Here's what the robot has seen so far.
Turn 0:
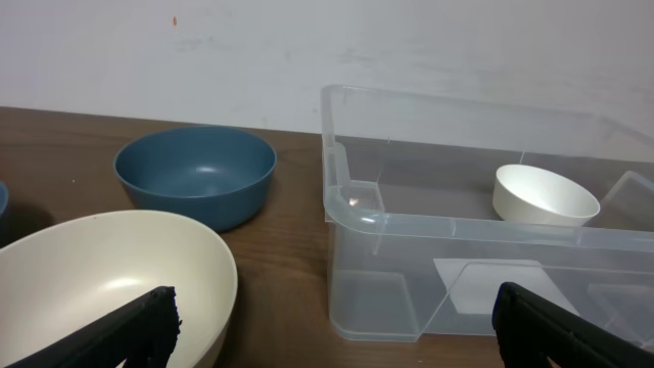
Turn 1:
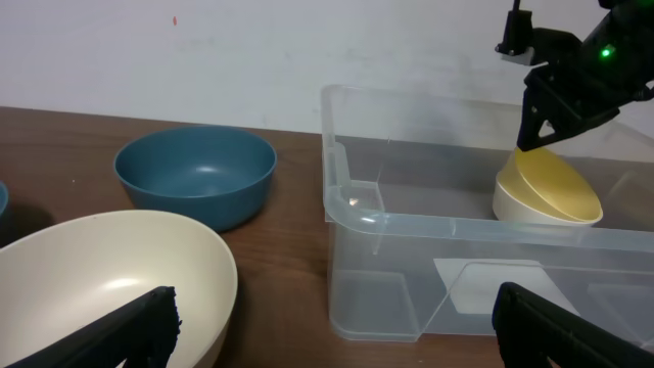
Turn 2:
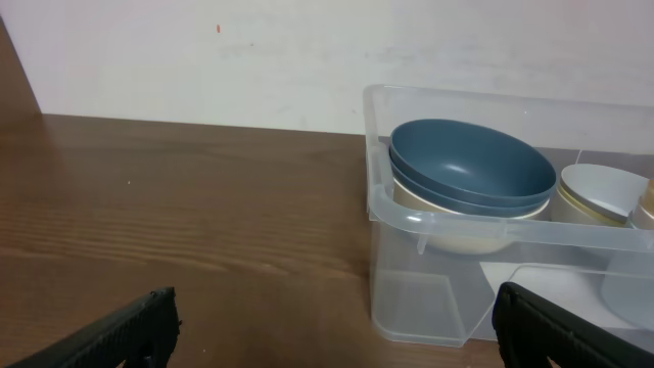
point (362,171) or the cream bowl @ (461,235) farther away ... point (362,171)
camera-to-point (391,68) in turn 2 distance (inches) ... 21.8
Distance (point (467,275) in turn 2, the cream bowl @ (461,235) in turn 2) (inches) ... 1.8
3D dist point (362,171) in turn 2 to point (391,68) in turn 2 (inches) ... 7.5
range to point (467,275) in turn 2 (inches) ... 8.4
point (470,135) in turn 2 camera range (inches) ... 15.7
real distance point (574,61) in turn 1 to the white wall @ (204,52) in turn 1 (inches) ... 18.9
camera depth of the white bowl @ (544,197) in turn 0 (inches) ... 16.4
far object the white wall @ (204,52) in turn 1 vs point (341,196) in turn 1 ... white wall @ (204,52) in turn 1
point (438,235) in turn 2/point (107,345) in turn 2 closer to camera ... point (107,345) in turn 2
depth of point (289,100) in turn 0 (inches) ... 22.1
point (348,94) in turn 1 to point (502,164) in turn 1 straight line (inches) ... 9.3
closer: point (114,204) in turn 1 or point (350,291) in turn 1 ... point (350,291) in turn 1
